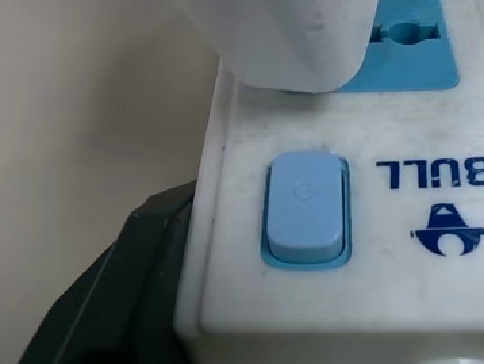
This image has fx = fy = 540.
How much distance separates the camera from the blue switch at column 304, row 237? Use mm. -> Approximately 73 mm.
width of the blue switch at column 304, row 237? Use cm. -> I'd put it at 1.2 cm.
